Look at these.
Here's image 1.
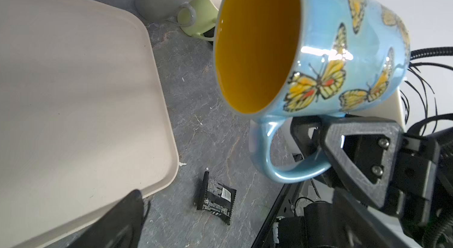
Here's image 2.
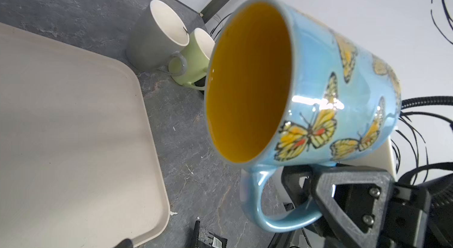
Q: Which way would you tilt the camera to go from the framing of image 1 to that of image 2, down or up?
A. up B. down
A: A. up
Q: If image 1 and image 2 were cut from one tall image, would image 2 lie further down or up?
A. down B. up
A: B. up
